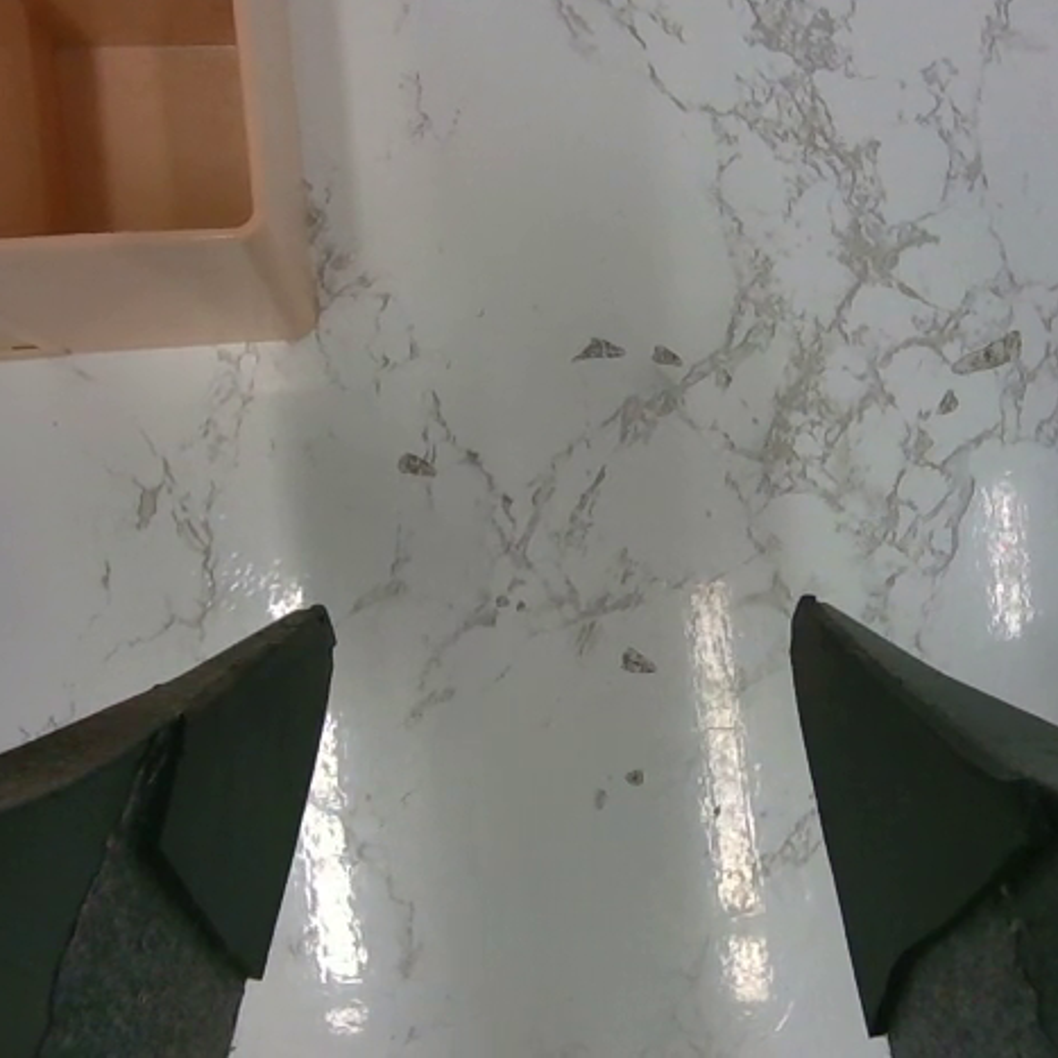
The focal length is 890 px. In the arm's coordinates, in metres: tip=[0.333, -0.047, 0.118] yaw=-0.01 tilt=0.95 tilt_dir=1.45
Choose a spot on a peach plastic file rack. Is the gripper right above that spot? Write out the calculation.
Peach plastic file rack: at (84, 180)
Where the gripper would land: (508, 607)
Gap right in the image ≈ -0.114 m
Gap up in the image ≈ 0.115 m
Image right, in the arm's axes = (cos(yaw), sin(yaw)) = (cos(-0.01), sin(-0.01)) = (1.000, -0.010)
Image up, in the arm's axes = (-sin(yaw), cos(yaw)) = (0.010, 1.000)
Move = gap right × image right + gap up × image up = -0.114 × (1.000, -0.010) + 0.115 × (0.010, 1.000) = (-0.113, 0.116) m
New position = tip + move = (0.333, -0.047) + (-0.113, 0.116) = (0.220, 0.069) m
Length of the move = √((-0.113)² + 0.116²) = 0.162 m
Lined up (within 0.02 m)? 0.162 ≥ 0.02, so no
